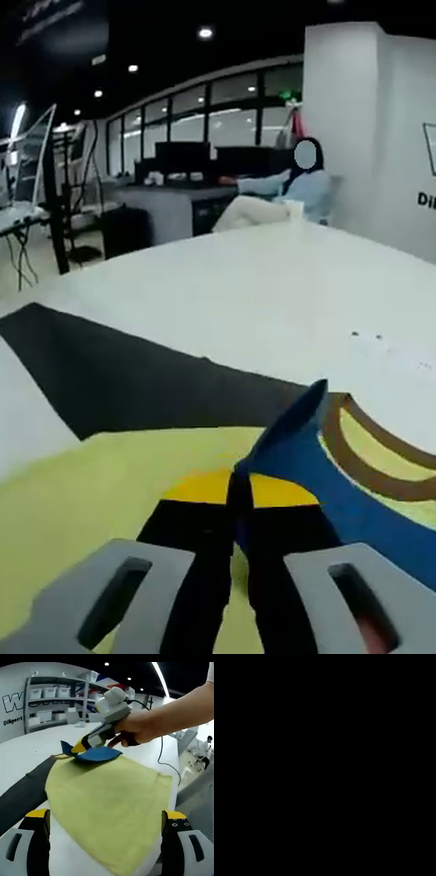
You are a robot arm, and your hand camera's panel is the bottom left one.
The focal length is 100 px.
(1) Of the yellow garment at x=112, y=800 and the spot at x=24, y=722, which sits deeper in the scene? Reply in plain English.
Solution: Ranking the yellow garment at x=112, y=800 and the spot at x=24, y=722 by depth, the farther comes out as the spot at x=24, y=722.
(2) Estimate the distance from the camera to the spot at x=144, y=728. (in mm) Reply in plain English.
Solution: From where the picture was taken, the spot at x=144, y=728 is about 192 millimeters away.
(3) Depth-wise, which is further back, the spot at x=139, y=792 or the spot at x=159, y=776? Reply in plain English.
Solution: Of the spot at x=139, y=792 and the spot at x=159, y=776, the one with the larger depth is the spot at x=159, y=776.
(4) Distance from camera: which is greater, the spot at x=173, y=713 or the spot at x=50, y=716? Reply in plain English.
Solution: Of the spot at x=173, y=713 and the spot at x=50, y=716, the camera is farther from the spot at x=50, y=716.
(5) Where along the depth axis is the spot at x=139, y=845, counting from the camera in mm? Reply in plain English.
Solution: From the viewpoint of this photo, the spot at x=139, y=845 is 138 millimeters away.
